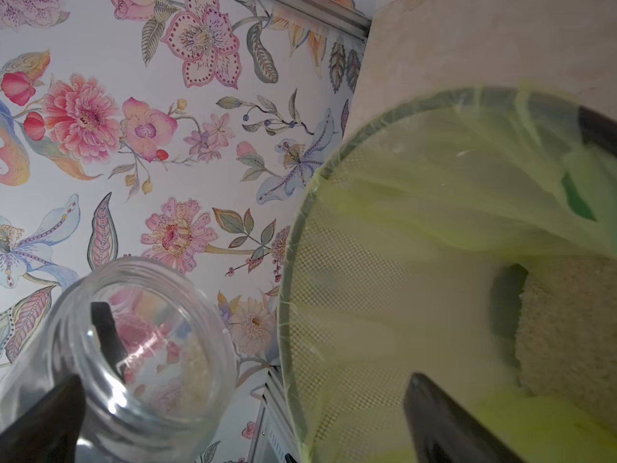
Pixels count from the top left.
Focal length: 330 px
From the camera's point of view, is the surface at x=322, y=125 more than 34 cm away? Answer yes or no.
Yes
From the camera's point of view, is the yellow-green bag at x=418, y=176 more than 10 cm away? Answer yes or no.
Yes
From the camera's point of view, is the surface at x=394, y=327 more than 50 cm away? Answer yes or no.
No
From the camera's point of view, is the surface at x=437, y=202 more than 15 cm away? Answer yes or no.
Yes
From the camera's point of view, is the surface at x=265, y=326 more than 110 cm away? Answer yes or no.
No
